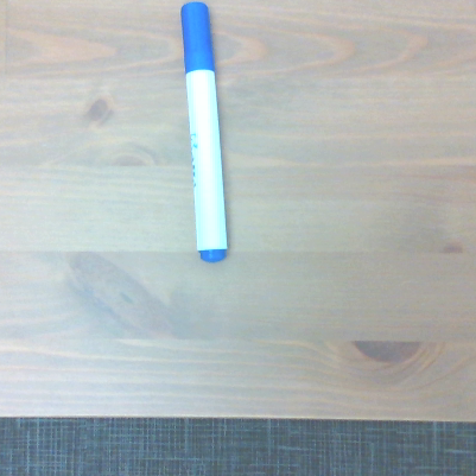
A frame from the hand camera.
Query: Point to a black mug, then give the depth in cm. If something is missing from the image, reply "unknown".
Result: unknown
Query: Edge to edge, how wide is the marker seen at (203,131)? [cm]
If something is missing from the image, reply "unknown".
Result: My estimate is 1.5 cm.
